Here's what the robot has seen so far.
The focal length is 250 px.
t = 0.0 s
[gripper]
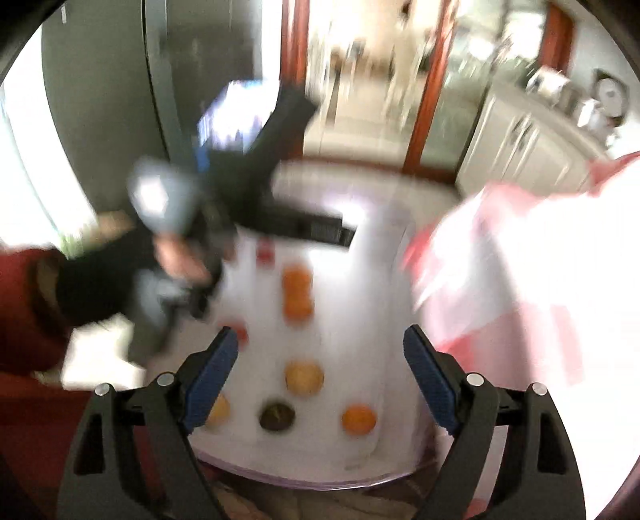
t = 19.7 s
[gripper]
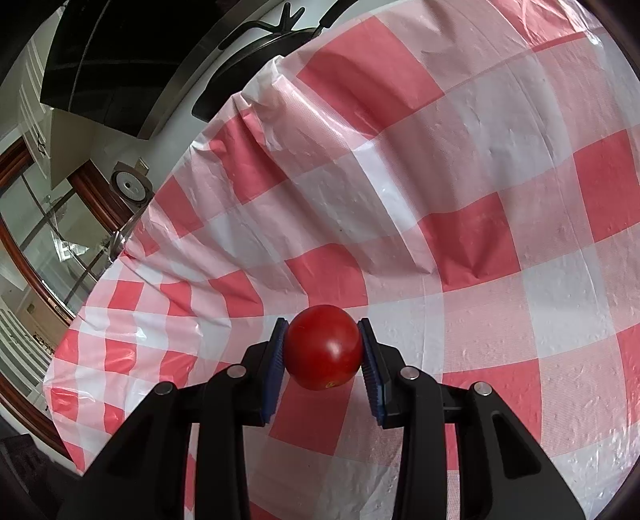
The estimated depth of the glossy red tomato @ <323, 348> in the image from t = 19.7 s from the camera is 0.095 m.
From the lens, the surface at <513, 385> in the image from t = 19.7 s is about 0.086 m away.
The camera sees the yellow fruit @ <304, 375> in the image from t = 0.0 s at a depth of 0.264 m.
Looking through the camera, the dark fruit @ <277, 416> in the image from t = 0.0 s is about 0.234 m away.
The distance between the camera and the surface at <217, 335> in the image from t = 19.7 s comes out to 0.273 m.
